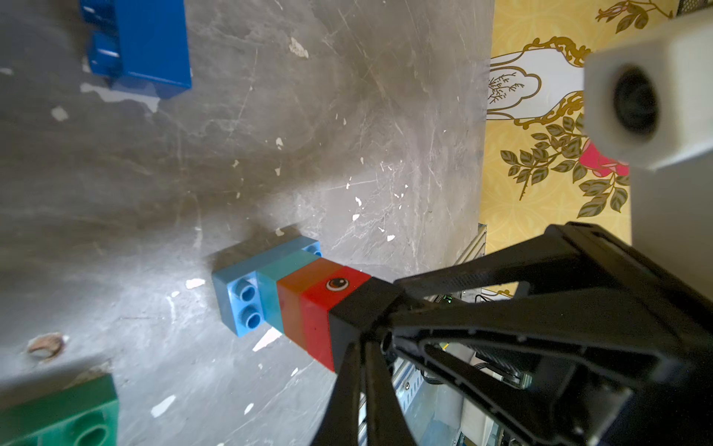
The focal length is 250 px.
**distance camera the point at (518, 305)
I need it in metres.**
0.100

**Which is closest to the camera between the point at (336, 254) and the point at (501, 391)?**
point at (501, 391)

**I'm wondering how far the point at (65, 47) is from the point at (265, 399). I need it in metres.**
0.204

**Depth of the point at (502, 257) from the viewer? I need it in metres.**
0.121

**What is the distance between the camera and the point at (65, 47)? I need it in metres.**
0.089

